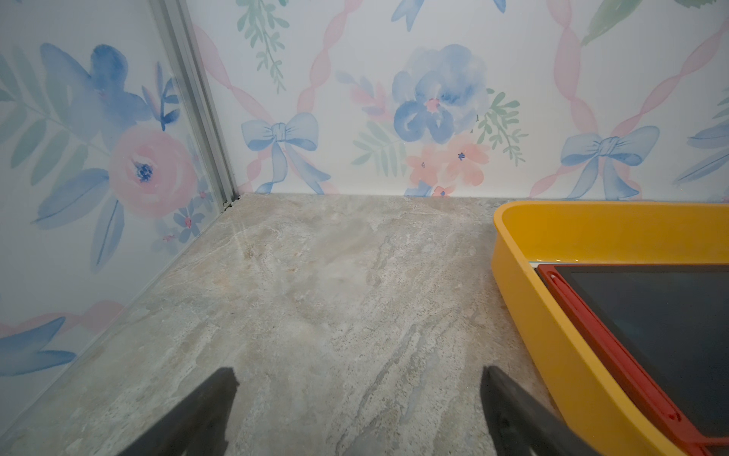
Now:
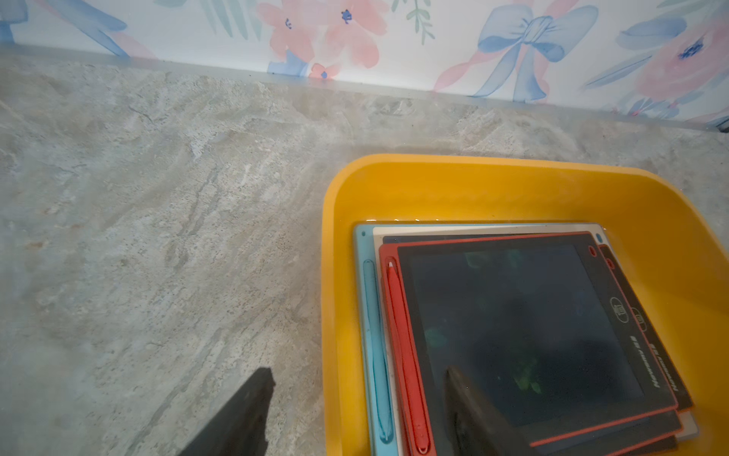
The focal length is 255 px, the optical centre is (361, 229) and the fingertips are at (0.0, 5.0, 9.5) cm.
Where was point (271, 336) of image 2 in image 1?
[457, 334]
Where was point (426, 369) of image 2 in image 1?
[632, 349]
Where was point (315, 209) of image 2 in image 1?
[464, 257]
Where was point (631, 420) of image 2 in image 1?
out of view
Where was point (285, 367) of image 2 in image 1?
[477, 358]
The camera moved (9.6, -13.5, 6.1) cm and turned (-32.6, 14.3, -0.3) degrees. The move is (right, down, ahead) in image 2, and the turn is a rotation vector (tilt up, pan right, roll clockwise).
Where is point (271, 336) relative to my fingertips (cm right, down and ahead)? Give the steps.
Match in image 1: (457, 334)
Lens distortion: small
With the camera's turn undone = (457, 334) rotated by (32.6, -14.3, 0.3) degrees = (384, 181)
Disparity in y = 181 - 336 = -155 px
Pixels from centre = 181 - 229 = -48 px
Depth = (focal length * move down - pixels from centre * move ahead) / disparity = (255 * (-13.5) - (-48) * 6.1) / (-155) = (-3442.5 - (-292.8)) / (-155) = -3149.7 / (-155) = 20.3 cm
Right of the camera: about -7.1 cm
Down from the camera: about 8.0 cm
Offset = (right, down, depth) - fingertips = (-7.1, 8.0, 20.3) - (0.0, 5.0, 9.5) = (-7.1, 3.0, 10.8) cm
Would closing now pinch that exact spot? no
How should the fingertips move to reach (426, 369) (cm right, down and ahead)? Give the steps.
Match in image 1: (632, 349)
Lens distortion: small
With the camera's turn undone = (632, 349) rotated by (32.6, -14.3, 0.3) degrees = (509, 189)
Disparity in y = 189 - 369 = -180 px
Pixels from centre = 189 - 229 = -40 px
Depth = (focal length * move down - pixels from centre * move ahead) / disparity = (255 * (-13.5) - (-40) * 6.1) / (-180) = (-3442.5 - (-244)) / (-180) = -3198.5 / (-180) = 17.8 cm
Right of the camera: about 4.6 cm
Down from the camera: about 9.2 cm
Offset = (right, down, depth) - fingertips = (4.6, 9.2, 17.8) - (0.0, 5.0, 9.5) = (4.6, 4.2, 8.3) cm
Would closing now pinch that exact spot? no
